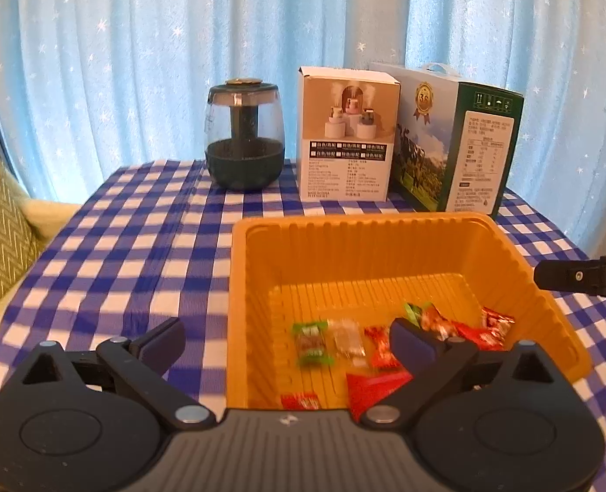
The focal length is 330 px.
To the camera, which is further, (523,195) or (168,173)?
(523,195)

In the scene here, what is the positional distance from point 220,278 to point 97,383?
25.2 centimetres

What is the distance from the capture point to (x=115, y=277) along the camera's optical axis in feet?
1.031

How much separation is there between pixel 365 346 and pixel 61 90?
3.549 ft

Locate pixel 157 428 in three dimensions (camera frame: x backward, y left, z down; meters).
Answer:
(-0.052, 0.028, 0.036)

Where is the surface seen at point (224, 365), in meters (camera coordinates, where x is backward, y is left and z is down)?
(-0.246, 0.063, 0.097)

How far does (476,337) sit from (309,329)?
141mm

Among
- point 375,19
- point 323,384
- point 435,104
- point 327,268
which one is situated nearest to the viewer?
point 323,384

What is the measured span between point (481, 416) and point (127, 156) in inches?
38.63

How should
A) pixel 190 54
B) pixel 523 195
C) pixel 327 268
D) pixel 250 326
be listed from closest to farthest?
pixel 250 326
pixel 327 268
pixel 190 54
pixel 523 195

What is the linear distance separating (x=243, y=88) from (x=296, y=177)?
0.176 meters

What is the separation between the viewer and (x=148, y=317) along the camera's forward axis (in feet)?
0.903

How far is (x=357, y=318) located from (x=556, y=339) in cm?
18.8

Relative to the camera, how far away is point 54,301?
0.272m

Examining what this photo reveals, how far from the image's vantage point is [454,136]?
357mm

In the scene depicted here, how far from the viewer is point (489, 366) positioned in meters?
0.079

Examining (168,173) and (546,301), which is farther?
(168,173)

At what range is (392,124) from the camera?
0.422 meters

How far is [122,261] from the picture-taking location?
337 millimetres

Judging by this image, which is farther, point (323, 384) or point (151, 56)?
point (151, 56)

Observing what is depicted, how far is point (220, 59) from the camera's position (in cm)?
63.7

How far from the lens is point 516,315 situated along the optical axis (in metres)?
0.257

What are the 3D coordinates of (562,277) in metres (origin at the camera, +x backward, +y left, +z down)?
(-0.150, -0.158, 0.020)
